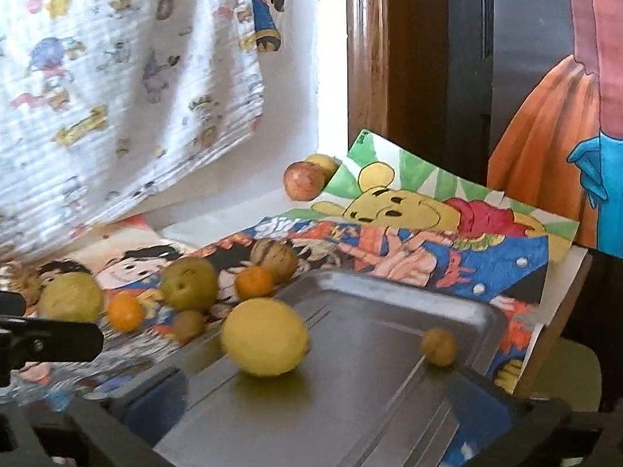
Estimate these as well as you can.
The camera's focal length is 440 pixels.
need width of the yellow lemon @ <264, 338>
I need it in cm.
6.0 centimetres
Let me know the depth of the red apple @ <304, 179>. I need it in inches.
25.8 inches
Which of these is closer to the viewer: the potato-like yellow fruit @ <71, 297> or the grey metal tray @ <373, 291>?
the potato-like yellow fruit
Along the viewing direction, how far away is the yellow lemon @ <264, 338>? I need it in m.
0.292 metres
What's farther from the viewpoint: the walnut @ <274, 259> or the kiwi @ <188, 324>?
the walnut
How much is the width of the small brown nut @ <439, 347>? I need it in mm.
27 millimetres
